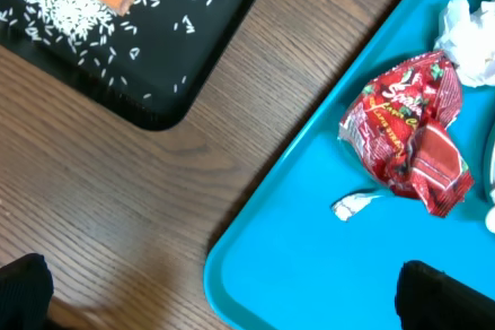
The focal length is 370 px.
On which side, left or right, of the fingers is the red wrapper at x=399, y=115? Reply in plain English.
For alignment with the red wrapper at x=399, y=115, the direction of travel is right.
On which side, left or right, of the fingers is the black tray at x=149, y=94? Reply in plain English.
For alignment with the black tray, the direction of travel is left.
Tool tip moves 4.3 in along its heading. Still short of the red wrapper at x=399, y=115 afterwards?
yes
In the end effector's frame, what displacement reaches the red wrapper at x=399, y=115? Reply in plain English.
The TCP reaches the red wrapper at x=399, y=115 after a tool-frame translation of 5.3 in right, 1.2 in down and 7.4 in forward.
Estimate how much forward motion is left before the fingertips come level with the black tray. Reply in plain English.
Projected onto the approach axis, the distance from the fingertips to the black tray comes to 8.1 in.
